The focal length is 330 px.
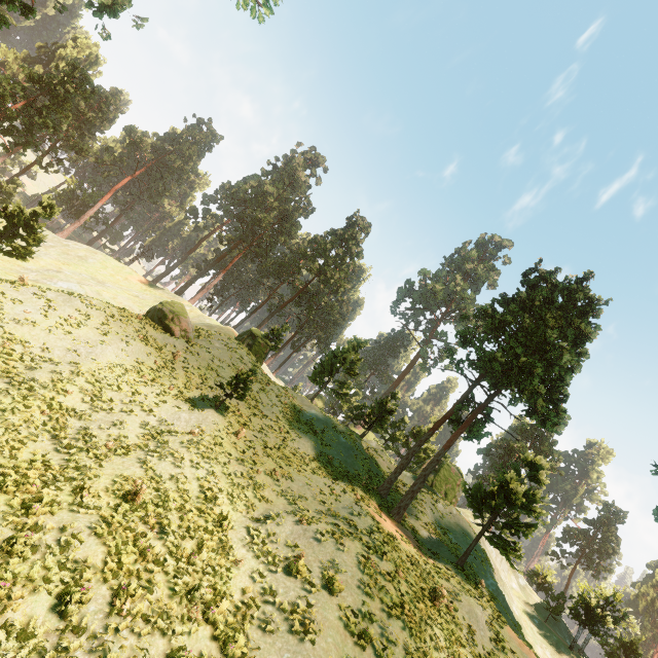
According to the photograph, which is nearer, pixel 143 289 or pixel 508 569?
pixel 508 569

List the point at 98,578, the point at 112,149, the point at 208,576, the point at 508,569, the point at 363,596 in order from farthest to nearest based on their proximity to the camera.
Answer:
the point at 112,149, the point at 508,569, the point at 363,596, the point at 208,576, the point at 98,578

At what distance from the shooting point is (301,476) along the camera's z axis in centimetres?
1997

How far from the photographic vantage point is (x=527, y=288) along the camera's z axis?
27.9m

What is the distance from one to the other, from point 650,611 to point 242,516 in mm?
95203

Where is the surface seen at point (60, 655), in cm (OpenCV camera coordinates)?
(-574, 697, 702)

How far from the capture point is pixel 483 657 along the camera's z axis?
14.6m

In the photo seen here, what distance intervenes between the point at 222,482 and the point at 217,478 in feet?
1.06

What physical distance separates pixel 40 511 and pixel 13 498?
101cm

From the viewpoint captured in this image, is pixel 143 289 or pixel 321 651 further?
pixel 143 289

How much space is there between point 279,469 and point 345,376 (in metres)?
49.7

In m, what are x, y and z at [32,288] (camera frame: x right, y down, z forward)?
(-19.67, -2.69, 21.81)

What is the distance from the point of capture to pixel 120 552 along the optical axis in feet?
32.1

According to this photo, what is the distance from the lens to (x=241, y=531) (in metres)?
13.3

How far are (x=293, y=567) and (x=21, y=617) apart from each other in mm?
7620

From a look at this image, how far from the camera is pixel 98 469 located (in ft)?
43.1

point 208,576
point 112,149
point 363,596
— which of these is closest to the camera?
point 208,576

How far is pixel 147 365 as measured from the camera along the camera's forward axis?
2252 cm

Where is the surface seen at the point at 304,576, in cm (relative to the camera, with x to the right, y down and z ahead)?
(-88, 904, 1202)

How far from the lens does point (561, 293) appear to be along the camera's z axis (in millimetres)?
28812

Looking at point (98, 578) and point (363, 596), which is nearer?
point (98, 578)

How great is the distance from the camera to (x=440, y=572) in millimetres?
17953

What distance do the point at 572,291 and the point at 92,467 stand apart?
109 feet
